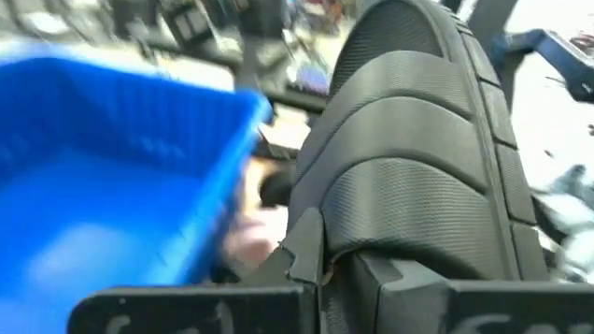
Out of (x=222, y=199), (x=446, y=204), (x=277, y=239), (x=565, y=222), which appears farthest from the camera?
(x=565, y=222)

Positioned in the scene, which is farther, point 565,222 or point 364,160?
point 565,222

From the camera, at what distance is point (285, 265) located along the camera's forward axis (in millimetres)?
65

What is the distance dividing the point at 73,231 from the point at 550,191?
1.698m

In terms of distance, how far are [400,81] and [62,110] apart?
0.675 metres

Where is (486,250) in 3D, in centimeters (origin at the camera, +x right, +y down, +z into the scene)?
(5.0, 2.2, 7.8)

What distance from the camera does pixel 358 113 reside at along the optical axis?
0.110 metres

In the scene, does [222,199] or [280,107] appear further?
[280,107]

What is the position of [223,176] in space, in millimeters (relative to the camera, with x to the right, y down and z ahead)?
(-84, 11, 346)

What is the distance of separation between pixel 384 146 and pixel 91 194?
0.601 meters

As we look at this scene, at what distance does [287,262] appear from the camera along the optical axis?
0.218 feet

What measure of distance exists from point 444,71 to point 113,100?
0.603m

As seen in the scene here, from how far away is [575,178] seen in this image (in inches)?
51.35

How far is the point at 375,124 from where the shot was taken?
0.101 m

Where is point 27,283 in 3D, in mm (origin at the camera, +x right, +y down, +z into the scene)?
(-353, 153, 393)

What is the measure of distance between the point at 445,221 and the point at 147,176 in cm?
63.0

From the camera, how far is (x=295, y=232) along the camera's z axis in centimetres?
8.4

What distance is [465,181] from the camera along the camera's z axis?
89 millimetres

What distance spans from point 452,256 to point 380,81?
6.7cm

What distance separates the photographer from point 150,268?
446mm

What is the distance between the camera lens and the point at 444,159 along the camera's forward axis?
9.0 cm

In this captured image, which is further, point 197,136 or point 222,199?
point 197,136

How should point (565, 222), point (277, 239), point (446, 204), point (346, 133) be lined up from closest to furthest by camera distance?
point (446, 204) → point (346, 133) → point (277, 239) → point (565, 222)
